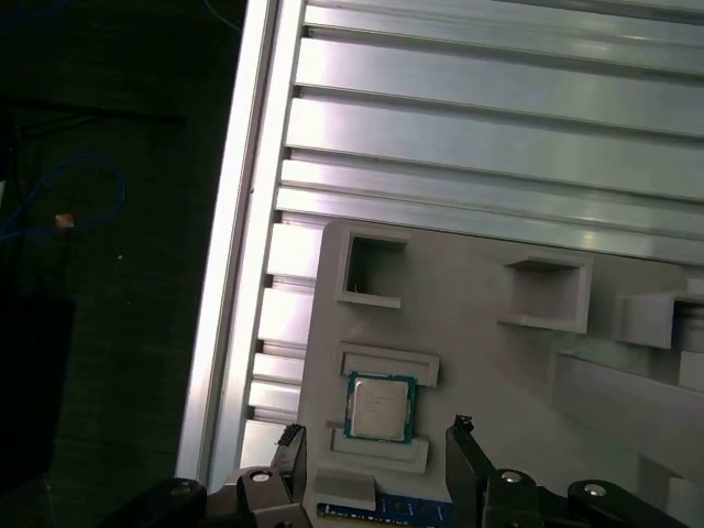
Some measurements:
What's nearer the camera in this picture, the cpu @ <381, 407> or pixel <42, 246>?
cpu @ <381, 407>
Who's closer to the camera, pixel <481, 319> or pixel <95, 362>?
pixel <481, 319>
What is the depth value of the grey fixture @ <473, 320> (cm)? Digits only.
25.6
